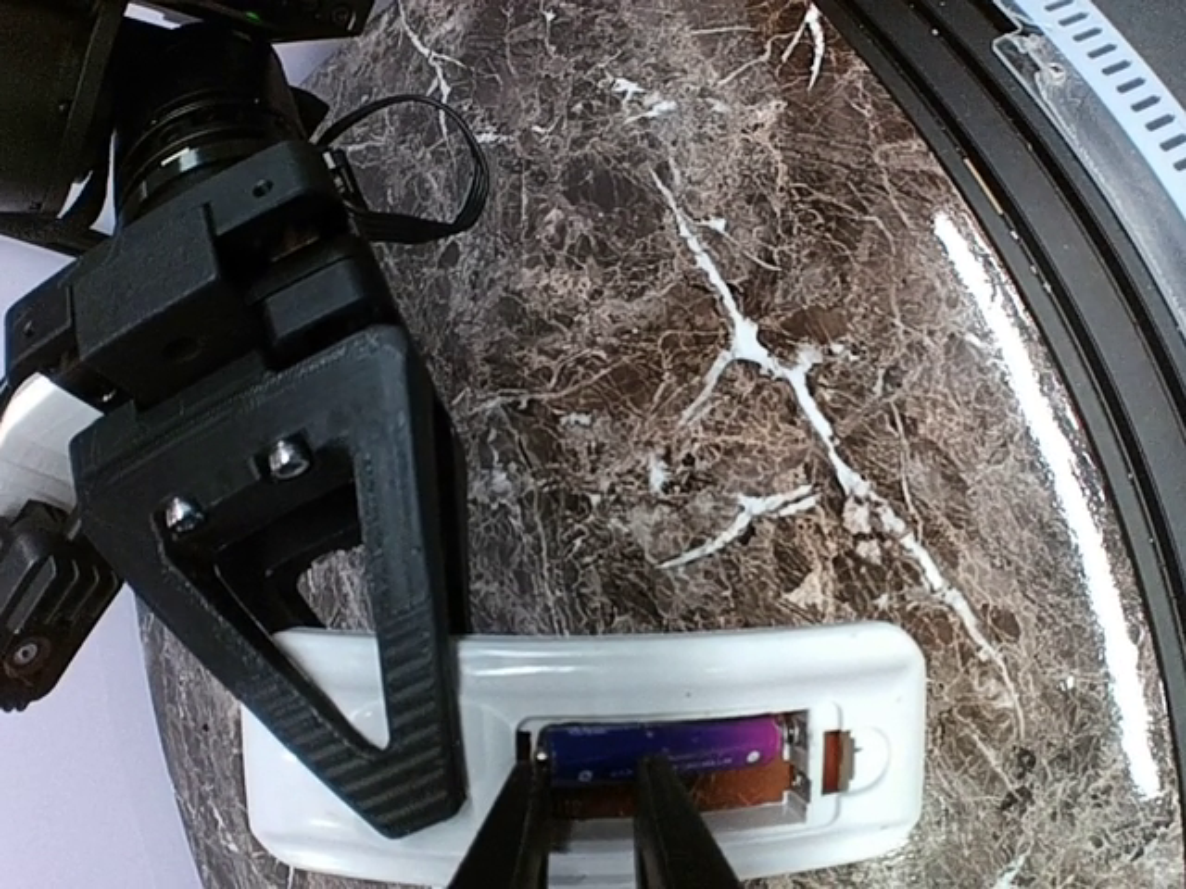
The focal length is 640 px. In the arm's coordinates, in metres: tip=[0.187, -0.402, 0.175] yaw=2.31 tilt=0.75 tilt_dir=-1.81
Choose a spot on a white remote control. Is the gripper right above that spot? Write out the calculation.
White remote control: at (742, 676)
Going straight down, the gripper lands at: (592, 783)
Gap right in the image ≈ 0.019 m
Gap up in the image ≈ 0.015 m
Image right, in the arm's axes = (cos(yaw), sin(yaw)) = (cos(2.31), sin(2.31)) = (-0.674, 0.739)
Image up, in the arm's axes = (-sin(yaw), cos(yaw)) = (-0.739, -0.674)
Move = gap right × image right + gap up × image up = 0.019 × (-0.674, 0.739) + 0.015 × (-0.739, -0.674) = (-0.024, 0.004) m
Goal = tip + move = (0.187, -0.402) + (-0.024, 0.004) = (0.163, -0.398) m
Length of the move = √((-0.024)² + 0.004²) = 0.024 m
Lined up (within 0.02 m)? 0.024 ≥ 0.02, so no
